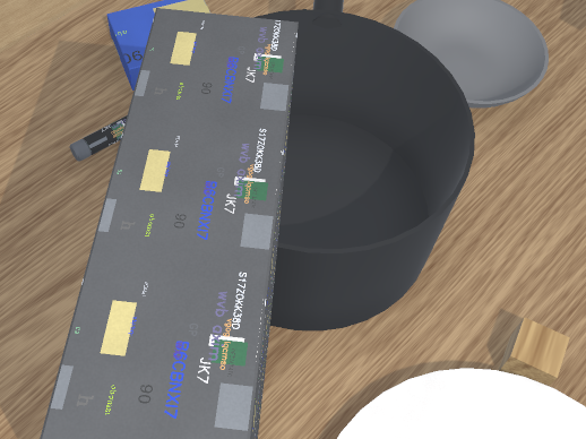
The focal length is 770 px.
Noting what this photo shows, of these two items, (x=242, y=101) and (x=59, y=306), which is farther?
(x=59, y=306)

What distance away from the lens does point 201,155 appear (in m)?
0.25

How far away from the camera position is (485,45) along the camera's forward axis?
69.1 centimetres

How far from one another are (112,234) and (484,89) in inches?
19.50

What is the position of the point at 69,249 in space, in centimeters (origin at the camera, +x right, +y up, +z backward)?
(-16.4, -2.2, -56.1)

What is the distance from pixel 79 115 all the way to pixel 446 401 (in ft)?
1.19

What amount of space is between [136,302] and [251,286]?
34 mm

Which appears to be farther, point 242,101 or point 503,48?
point 503,48

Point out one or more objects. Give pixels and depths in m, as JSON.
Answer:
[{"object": "bowl", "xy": [479, 44], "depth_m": 0.692}, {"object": "block", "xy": [534, 352], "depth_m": 0.509}]

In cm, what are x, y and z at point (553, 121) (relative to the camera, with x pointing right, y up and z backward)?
(22.0, 8.3, -65.5)

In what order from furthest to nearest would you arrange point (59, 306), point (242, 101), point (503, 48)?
point (503, 48) → point (59, 306) → point (242, 101)

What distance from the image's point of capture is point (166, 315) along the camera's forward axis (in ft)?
0.73

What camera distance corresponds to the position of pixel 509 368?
51.9cm

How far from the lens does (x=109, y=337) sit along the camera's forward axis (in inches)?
8.60

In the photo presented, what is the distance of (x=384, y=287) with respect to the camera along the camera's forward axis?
50.7cm

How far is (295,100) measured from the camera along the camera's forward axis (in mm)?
621

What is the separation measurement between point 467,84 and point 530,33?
7.1 cm

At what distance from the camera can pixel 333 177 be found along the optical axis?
0.60 m
